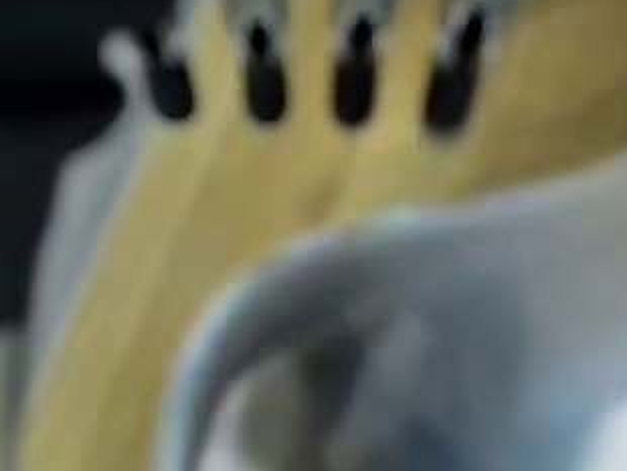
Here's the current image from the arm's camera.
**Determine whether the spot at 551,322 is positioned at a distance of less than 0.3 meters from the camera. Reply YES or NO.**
YES

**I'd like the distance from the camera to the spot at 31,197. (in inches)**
Around 2.9 inches

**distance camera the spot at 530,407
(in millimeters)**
Around 189 millimeters

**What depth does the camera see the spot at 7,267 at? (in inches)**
Around 3.1 inches

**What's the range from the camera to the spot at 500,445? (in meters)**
Around 0.191 meters

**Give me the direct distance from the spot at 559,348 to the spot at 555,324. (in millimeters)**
Around 7 millimeters

